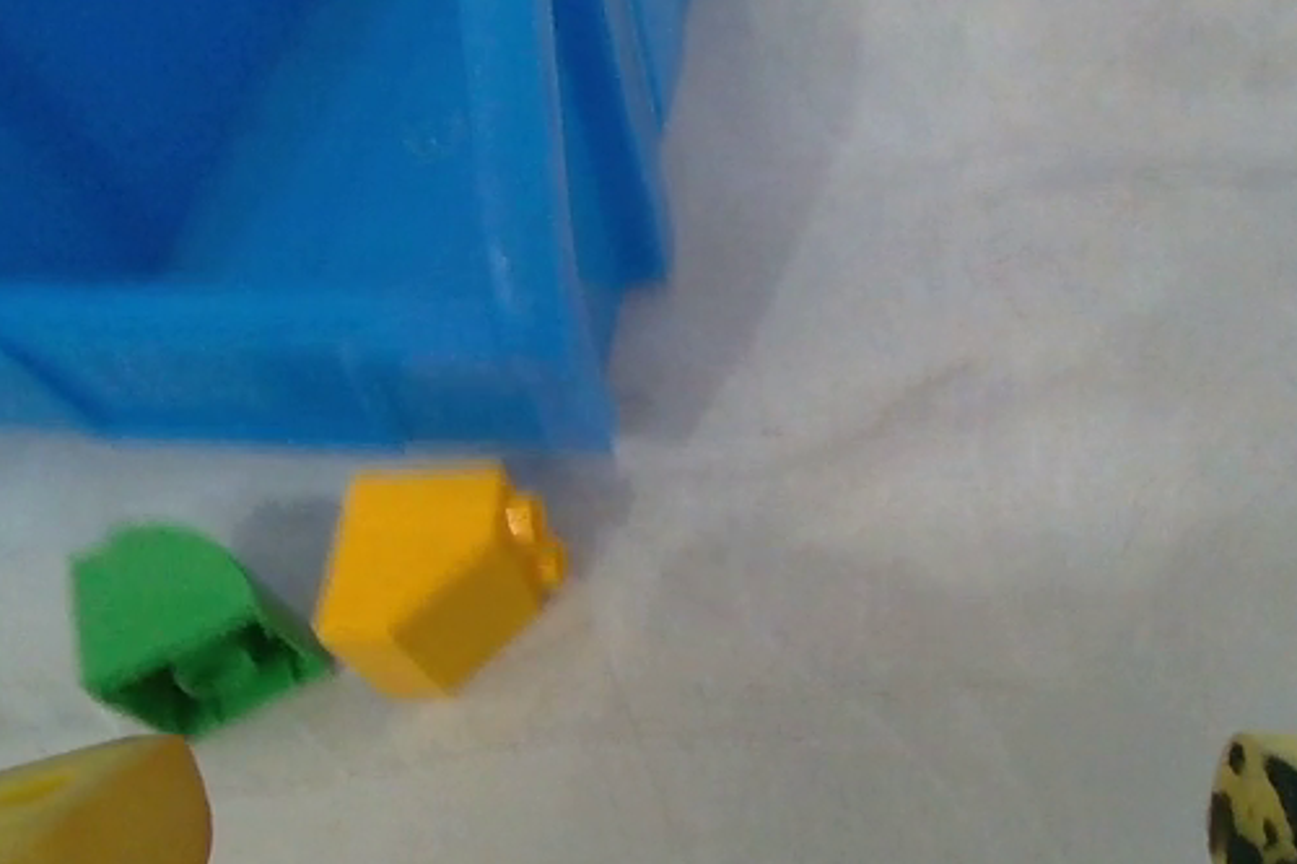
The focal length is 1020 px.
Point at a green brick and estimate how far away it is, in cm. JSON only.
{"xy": [188, 647], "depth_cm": 17.4}
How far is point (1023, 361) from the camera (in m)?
0.216
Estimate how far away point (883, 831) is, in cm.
16.8
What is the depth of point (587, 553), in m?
0.206
